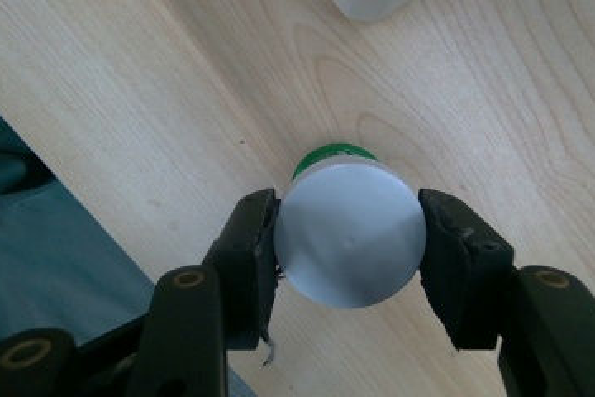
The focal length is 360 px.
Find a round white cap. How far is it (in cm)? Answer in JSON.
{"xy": [349, 237], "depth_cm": 9.0}
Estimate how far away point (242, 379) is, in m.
0.187
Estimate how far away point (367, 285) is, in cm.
9.2
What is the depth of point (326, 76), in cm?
14.9
